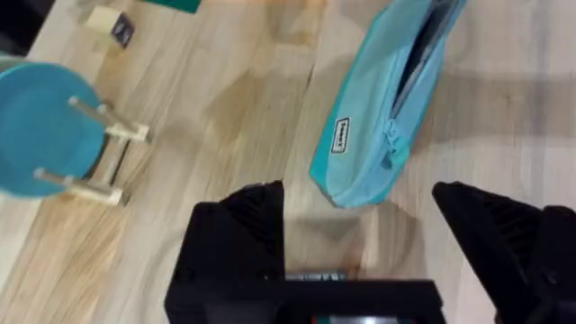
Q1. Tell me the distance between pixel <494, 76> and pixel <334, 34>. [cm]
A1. Straight line: 17.9 cm.

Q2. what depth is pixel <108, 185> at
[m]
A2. Maybe 0.324 m.

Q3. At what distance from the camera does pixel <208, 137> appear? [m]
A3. 0.341 m from the camera.

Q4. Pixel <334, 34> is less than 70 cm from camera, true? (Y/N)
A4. Y

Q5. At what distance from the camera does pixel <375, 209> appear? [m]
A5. About 0.320 m from the camera.

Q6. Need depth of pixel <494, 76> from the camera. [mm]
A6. Around 354 mm.

